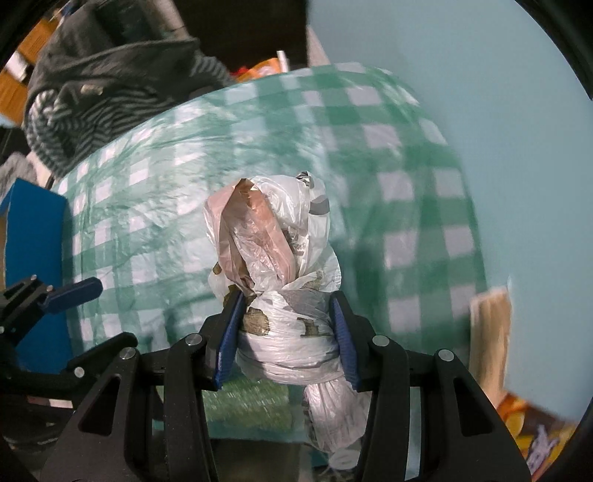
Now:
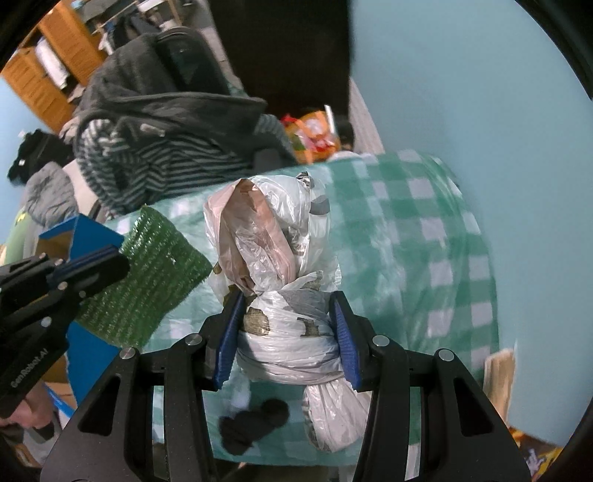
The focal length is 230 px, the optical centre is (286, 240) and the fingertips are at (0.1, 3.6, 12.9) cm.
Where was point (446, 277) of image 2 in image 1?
[403, 190]
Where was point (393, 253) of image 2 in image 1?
[329, 162]
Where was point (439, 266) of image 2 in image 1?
[392, 177]
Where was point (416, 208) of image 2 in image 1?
[357, 114]
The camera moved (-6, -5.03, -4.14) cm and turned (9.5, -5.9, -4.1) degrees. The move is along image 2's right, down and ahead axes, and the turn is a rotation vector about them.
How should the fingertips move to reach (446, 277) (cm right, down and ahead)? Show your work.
Match in image 1: (403, 190)
Lens distortion: too large to triangulate
Depth by eye ≈ 22.4 cm
Right of the camera ≈ 19.0 cm
Down from the camera ≈ 4.4 cm
Offset = (right, down, depth) - fingertips = (19.0, 4.4, 22.4) - (0.1, 3.6, 12.9) = (18.9, 0.8, 9.5) cm
Between the fingers? no
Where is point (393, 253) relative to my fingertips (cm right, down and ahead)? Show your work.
Match in image 1: (329, 162)
Lens distortion: too large to triangulate
Depth by eye ≈ 24.7 cm
Right of the camera ≈ 12.5 cm
Down from the camera ≈ 1.5 cm
Offset = (right, down, depth) - fingertips = (12.5, 1.5, 24.7) - (0.1, 3.6, 12.9) = (12.4, -2.1, 11.8) cm
Between the fingers? no
